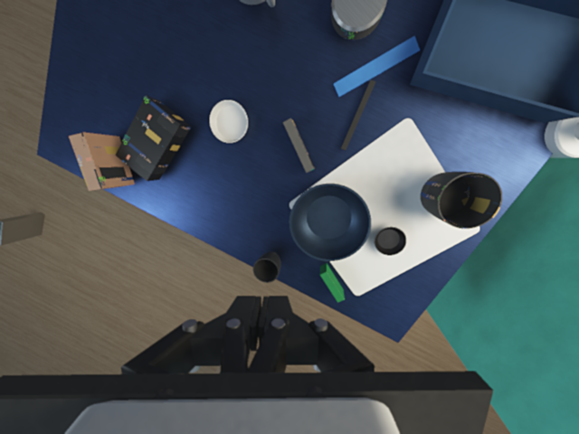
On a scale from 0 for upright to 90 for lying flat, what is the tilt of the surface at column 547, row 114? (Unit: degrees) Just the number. 0
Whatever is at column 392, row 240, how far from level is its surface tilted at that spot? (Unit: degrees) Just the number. 1
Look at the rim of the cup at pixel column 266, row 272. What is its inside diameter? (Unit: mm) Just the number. 51
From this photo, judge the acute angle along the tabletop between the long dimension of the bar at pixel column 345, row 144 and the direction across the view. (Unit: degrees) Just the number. 69
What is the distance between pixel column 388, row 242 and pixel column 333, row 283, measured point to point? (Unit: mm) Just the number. 143
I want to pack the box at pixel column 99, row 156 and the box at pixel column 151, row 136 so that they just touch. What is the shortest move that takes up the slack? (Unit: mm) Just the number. 11
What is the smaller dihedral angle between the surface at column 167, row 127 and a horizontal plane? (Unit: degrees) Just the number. 0
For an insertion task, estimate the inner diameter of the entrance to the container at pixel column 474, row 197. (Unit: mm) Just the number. 88
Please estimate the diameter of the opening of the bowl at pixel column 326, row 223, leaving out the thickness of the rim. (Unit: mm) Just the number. 145
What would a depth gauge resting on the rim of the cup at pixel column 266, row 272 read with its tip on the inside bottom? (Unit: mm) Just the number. 54
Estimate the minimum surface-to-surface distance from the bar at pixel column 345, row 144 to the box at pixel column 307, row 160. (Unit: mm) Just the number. 61
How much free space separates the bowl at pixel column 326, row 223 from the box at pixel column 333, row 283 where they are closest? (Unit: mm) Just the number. 31
